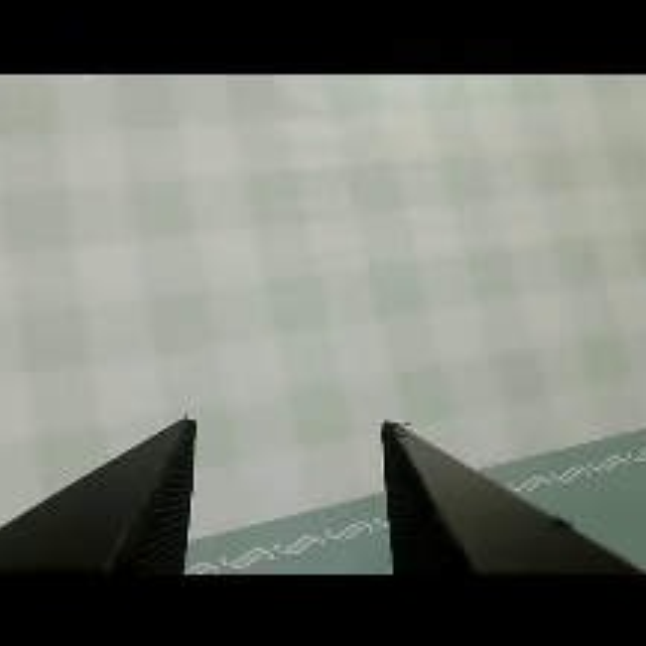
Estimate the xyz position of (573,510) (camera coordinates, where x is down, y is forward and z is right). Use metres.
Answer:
(0.133, 0.511, 0.177)

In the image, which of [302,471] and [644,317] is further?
[644,317]

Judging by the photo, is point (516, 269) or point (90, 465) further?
point (516, 269)

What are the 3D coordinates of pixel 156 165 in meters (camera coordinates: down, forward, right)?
(-0.105, 0.474, -0.111)

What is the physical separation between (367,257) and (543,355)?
151 millimetres

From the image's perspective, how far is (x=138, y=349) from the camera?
442mm

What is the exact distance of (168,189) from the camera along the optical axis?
1.553ft

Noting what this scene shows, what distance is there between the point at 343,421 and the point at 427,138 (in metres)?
0.227

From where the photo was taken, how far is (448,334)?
0.512 meters

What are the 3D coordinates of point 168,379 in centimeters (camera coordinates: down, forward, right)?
(3.5, 44.3, -9.6)

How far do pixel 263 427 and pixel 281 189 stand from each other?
0.546 ft

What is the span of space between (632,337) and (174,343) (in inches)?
13.89

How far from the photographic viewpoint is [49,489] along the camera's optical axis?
1.335ft

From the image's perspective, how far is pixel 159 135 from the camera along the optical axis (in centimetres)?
48.0

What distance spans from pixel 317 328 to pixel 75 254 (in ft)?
0.533

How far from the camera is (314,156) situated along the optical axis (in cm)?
51.3

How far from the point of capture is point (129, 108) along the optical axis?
18.80 inches

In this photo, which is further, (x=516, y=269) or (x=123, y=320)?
(x=516, y=269)

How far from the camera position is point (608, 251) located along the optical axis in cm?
57.5

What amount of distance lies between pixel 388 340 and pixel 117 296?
7.24 inches

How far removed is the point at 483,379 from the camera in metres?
0.513
